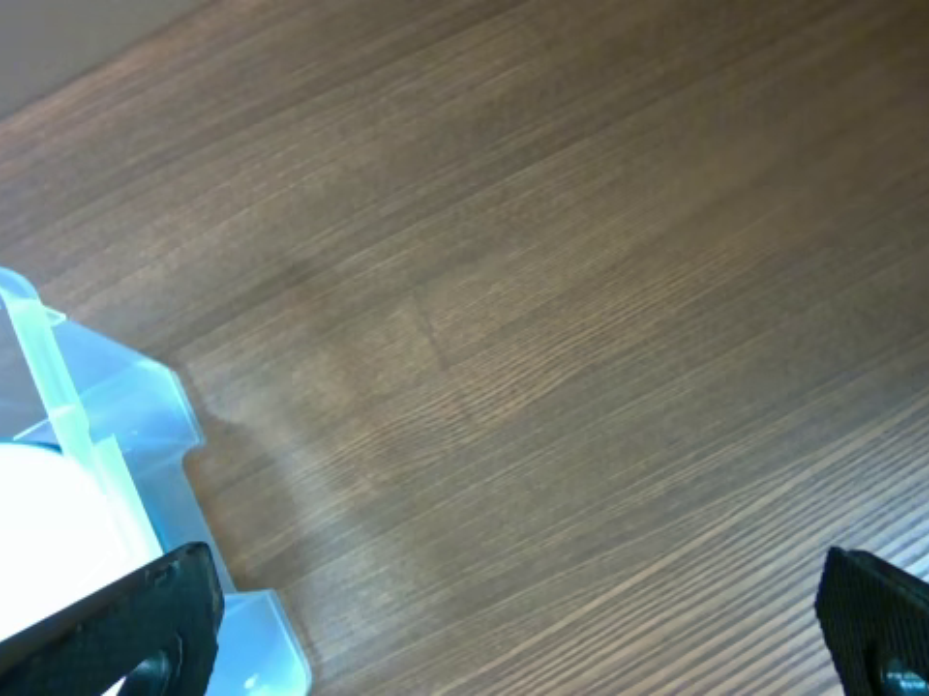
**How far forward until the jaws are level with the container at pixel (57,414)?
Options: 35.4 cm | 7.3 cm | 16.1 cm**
16.1 cm

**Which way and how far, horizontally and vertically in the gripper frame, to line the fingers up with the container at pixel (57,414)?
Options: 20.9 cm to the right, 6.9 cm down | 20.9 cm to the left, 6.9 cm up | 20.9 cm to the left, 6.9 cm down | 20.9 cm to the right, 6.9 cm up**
20.9 cm to the left, 6.9 cm down

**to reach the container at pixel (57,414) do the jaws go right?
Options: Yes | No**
No

